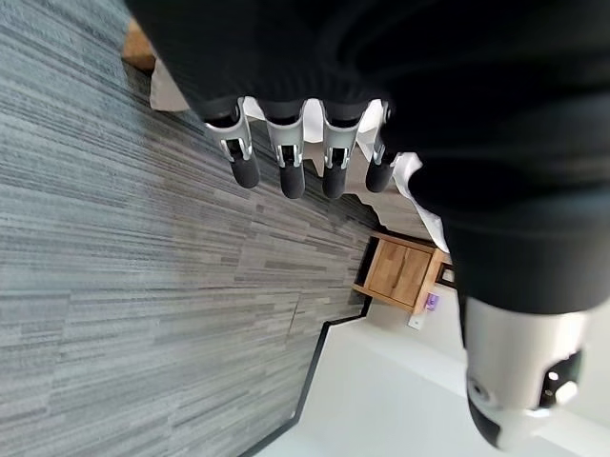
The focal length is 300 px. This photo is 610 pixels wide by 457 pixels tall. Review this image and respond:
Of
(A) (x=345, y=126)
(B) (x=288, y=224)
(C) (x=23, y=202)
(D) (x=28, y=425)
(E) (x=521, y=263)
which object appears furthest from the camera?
(B) (x=288, y=224)

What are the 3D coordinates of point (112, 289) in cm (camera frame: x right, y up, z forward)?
(-43.4, -9.4, 65.6)

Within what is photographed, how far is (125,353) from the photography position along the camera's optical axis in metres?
0.72

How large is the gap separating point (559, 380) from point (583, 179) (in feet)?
0.20

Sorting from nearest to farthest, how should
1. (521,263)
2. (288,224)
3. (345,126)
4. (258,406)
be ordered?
1. (521,263)
2. (345,126)
3. (288,224)
4. (258,406)

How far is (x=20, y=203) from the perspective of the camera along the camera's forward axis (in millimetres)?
499

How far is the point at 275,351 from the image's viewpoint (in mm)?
1237

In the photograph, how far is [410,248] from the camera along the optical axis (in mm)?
1559

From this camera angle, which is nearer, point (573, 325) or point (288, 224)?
point (573, 325)

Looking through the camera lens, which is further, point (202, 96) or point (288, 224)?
point (288, 224)

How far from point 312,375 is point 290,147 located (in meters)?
1.54

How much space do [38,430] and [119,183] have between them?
53.4 cm

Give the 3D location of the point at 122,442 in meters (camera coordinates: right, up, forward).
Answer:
(-0.490, -0.507, 0.777)

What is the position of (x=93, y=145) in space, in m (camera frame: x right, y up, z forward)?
(-0.405, 0.190, 0.557)

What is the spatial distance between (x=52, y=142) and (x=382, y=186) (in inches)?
23.92

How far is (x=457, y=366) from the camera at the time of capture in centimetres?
159.4

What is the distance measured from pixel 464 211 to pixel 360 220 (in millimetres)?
1475

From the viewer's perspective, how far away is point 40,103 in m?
0.48

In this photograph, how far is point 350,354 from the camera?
1.46m

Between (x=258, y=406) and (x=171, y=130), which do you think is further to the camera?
(x=258, y=406)

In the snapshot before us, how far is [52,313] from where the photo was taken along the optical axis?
1.893 ft

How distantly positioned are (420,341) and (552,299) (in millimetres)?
1852

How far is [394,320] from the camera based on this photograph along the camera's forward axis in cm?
182.6
